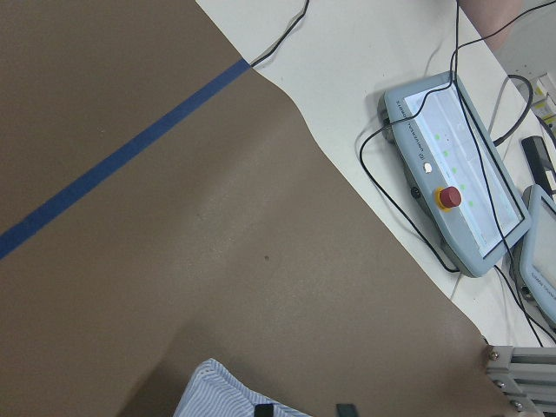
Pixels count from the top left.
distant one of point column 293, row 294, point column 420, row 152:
point column 420, row 152
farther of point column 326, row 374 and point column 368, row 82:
point column 368, row 82
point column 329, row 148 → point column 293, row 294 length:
0.26 meters
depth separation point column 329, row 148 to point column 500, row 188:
0.14 meters
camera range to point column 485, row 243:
0.60 meters
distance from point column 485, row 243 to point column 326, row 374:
0.41 meters
